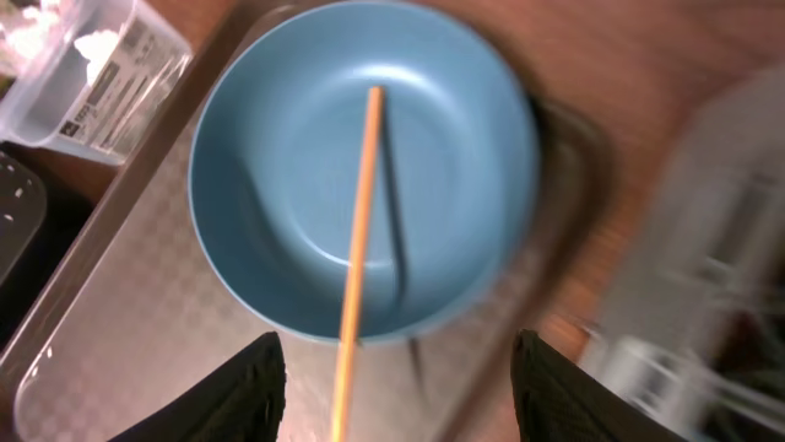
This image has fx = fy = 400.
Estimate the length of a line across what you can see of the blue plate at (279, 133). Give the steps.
True span ≈ 20.2 cm
Edges: (189, 171), (536, 171)
Span in the image = 536 - 189 = 347 px
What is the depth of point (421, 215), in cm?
26.2
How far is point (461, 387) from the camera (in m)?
0.246
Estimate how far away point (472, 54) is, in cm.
22.7
